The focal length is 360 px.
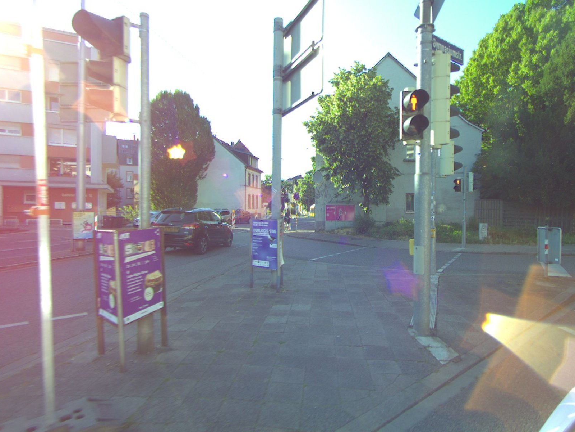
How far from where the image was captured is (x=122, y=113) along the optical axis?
11.8 feet

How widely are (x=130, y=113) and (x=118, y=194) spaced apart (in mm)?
68305

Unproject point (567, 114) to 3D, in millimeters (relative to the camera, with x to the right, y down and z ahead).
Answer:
(13810, -4816, 17222)

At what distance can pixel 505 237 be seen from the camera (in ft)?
52.3

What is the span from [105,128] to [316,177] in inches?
1310

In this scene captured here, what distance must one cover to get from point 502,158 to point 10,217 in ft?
127

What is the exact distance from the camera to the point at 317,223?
24.8 m

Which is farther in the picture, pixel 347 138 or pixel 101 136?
pixel 101 136

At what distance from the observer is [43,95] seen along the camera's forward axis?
6.79ft

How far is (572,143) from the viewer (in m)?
17.2

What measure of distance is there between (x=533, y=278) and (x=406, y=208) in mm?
16844

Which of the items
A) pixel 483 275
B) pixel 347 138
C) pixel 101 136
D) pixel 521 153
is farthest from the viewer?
pixel 101 136

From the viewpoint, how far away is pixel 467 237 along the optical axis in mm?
14720

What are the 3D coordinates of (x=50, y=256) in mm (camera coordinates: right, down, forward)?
(-1430, 237, 2194)

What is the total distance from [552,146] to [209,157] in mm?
37870

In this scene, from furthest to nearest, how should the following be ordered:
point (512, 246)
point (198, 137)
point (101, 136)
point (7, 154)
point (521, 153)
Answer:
1. point (198, 137)
2. point (101, 136)
3. point (7, 154)
4. point (521, 153)
5. point (512, 246)

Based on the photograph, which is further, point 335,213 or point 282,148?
point 335,213

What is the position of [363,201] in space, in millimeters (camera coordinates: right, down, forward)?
(5082, -926, 23538)

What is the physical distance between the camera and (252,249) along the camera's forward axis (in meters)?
6.63

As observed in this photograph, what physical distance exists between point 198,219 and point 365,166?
40.6 feet

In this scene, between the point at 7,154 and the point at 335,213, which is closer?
the point at 335,213

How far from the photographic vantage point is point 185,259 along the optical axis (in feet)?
36.6

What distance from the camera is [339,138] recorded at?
56.6 ft
